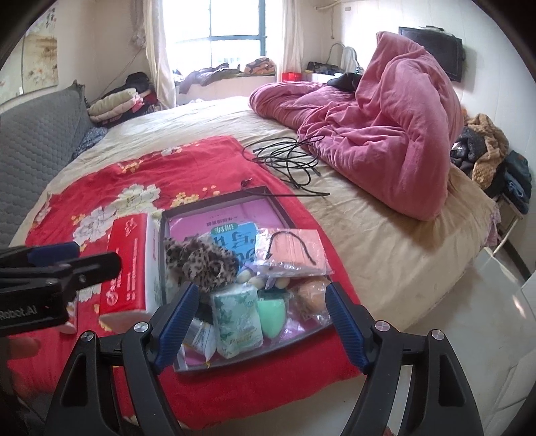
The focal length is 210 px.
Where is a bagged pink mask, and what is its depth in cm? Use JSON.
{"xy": [291, 252], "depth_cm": 26.9}
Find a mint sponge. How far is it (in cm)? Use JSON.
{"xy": [271, 312], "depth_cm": 22.7}
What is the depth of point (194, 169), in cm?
56.8
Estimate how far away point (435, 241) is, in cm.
34.8
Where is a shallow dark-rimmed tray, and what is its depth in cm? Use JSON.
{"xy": [214, 199], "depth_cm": 41.0}
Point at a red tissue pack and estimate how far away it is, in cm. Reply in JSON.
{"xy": [127, 268], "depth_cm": 22.1}
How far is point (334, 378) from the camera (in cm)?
21.7
